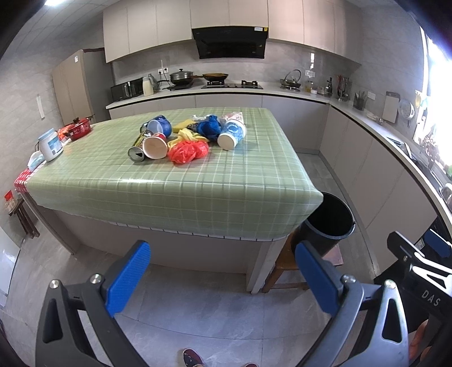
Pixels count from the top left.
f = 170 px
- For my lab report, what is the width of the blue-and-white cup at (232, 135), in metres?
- 0.057 metres
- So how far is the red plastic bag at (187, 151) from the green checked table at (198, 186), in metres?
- 0.094 metres
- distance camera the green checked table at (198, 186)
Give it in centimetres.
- 31.7 centimetres
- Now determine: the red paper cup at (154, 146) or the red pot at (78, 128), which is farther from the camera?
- The red pot
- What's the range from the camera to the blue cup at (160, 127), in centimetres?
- 44.7 centimetres
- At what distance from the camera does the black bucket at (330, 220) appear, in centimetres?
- 60.5 centimetres
